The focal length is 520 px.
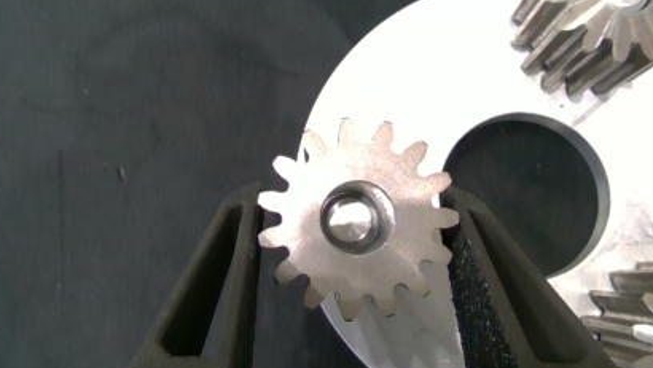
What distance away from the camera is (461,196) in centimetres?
11.8

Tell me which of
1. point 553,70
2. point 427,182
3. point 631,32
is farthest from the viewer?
point 553,70

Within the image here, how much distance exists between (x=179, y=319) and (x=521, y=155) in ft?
0.42

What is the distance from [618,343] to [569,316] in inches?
2.72

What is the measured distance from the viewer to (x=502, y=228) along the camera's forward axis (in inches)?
4.13

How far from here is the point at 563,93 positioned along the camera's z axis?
16.7cm

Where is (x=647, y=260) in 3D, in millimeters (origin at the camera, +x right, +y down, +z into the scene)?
(96, 23, 156)

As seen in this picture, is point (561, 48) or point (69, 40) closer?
point (561, 48)

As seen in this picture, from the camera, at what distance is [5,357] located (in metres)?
0.16

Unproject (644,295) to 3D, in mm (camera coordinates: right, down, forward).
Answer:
(80, 28, 131)

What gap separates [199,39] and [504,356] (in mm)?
142

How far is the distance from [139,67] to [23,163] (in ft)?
0.17

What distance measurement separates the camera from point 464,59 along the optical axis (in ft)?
0.56

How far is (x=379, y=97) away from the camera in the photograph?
0.549ft

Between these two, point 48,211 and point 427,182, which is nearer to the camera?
point 427,182

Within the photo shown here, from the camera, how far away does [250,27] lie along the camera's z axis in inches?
7.05

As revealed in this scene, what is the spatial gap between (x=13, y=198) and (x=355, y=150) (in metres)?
0.13

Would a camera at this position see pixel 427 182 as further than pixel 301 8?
No

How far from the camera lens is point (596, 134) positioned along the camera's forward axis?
164 millimetres

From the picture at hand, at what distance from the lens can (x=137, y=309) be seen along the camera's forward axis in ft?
0.53

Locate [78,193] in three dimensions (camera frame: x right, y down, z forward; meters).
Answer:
(-0.082, 0.003, 0.168)

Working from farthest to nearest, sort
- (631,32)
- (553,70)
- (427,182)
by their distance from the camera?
(553,70) → (631,32) → (427,182)

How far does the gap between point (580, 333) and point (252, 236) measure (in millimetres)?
60
